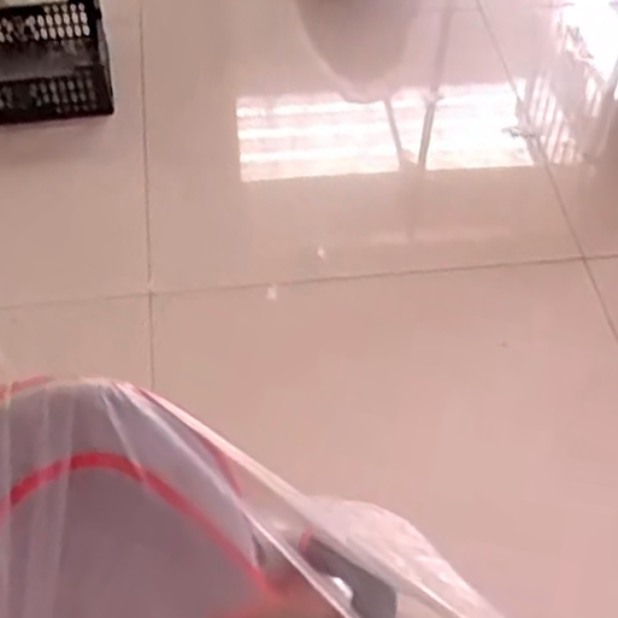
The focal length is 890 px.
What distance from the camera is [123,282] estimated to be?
75.55 inches

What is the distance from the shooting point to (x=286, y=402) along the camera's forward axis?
163.6cm

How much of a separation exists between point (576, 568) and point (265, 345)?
0.661m

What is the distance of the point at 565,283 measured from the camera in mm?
1585

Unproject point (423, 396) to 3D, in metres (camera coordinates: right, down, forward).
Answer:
(0.209, 0.161, 1.616)

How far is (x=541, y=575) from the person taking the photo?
1466 millimetres

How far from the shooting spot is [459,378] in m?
1.577

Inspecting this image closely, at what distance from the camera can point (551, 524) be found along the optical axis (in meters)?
1.496

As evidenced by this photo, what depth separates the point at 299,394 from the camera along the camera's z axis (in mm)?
1634

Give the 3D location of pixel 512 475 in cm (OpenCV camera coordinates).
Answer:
(35.4, 28.9, 153.0)

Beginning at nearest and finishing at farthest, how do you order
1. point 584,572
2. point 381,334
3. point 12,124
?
point 584,572 < point 381,334 < point 12,124

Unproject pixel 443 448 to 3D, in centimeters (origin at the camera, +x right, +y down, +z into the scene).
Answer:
(23.8, 24.7, 155.8)

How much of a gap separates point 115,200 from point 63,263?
0.167 m

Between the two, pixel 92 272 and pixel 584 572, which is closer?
pixel 584 572

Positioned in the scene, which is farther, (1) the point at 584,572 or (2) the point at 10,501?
(1) the point at 584,572

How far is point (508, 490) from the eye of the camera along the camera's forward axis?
1524 mm

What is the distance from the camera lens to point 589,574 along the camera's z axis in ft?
4.768

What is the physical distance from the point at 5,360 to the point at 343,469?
62.1 cm

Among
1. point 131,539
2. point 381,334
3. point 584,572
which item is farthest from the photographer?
point 381,334

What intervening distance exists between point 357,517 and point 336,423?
70.0 centimetres

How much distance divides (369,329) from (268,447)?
0.286 m

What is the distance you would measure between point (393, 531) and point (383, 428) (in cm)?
70.3

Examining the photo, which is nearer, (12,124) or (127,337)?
(127,337)
